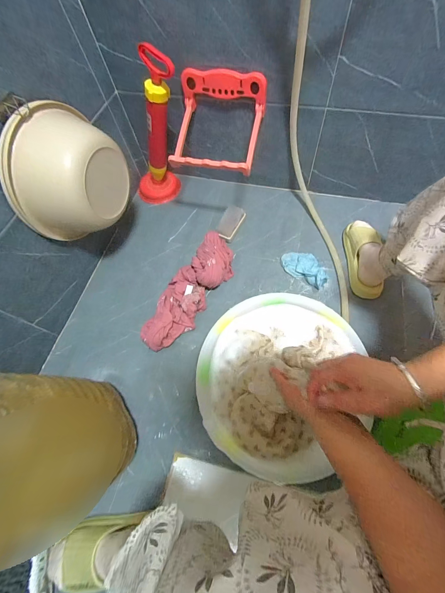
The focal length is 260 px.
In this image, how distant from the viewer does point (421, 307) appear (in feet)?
2.226

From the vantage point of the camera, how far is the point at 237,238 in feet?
2.709

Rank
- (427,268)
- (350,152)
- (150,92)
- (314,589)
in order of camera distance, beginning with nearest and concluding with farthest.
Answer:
(314,589)
(427,268)
(150,92)
(350,152)

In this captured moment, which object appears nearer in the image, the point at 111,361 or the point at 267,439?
the point at 267,439

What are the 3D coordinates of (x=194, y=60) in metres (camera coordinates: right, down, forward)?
(-0.066, -0.594, 0.620)

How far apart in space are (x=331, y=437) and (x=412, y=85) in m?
0.748

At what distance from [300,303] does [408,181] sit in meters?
0.545

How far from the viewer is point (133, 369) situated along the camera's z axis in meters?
0.693

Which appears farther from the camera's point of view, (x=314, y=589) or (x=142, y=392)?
(x=142, y=392)

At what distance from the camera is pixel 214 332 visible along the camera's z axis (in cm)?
59.6

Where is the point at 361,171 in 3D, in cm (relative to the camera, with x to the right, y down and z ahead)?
(43.4, -39.0, 75.2)

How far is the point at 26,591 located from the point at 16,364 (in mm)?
402

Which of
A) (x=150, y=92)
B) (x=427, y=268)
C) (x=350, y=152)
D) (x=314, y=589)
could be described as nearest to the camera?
(x=314, y=589)

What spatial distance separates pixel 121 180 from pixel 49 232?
0.669 feet

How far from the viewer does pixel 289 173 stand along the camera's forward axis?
0.826 meters

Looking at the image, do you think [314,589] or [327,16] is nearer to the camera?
[314,589]

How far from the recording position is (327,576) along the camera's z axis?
248 mm

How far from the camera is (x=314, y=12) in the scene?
0.475 meters

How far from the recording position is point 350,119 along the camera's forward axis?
630 mm

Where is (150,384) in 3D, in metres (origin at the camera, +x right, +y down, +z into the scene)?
(-0.171, 0.212, 0.678)

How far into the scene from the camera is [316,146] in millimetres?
721

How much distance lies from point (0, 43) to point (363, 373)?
2.670 ft

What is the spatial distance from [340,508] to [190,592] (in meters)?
0.185
